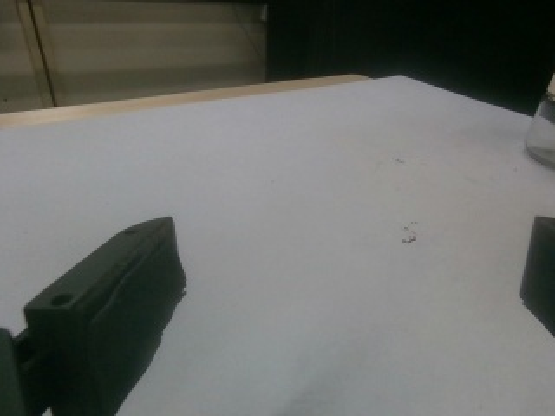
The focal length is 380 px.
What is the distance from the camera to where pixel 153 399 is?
153 millimetres

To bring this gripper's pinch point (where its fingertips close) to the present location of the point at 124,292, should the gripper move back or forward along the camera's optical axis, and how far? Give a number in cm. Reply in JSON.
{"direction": "back", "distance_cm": 4.2}

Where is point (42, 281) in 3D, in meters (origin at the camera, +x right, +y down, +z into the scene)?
(-0.118, 0.037, 0.201)

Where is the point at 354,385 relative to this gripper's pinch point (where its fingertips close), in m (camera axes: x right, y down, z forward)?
(0.014, 0.070, 0.050)

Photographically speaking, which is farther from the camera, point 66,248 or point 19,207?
point 19,207

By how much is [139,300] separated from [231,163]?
0.839 ft

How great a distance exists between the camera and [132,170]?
0.301m

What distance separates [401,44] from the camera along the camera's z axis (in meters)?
0.943

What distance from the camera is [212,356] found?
17.0 centimetres

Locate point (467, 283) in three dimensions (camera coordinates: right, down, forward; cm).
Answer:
(11.6, 4.6, 22.0)

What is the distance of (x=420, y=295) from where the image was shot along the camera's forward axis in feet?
0.687

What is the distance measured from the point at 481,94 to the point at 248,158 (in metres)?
0.624

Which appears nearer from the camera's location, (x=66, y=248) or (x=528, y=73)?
(x=66, y=248)

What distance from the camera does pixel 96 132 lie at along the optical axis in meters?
0.351

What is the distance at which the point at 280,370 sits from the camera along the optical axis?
16.7 cm

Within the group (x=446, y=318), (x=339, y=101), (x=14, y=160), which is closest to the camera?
(x=446, y=318)

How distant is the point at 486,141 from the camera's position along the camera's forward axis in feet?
1.415

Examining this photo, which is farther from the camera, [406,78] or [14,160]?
[406,78]

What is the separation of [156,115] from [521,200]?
359 millimetres

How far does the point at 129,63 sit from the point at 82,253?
1.450m

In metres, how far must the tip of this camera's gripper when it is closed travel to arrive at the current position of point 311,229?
0.143

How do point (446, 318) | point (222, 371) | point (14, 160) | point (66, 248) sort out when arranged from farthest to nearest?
point (14, 160), point (66, 248), point (446, 318), point (222, 371)

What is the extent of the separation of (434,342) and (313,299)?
6.6 centimetres

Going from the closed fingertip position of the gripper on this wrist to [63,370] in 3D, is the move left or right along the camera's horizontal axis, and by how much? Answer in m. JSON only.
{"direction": "left", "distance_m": 0.053}

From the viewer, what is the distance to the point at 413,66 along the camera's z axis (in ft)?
2.979

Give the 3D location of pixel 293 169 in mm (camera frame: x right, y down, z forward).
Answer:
(15, -34, 326)

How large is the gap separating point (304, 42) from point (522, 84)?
0.986m
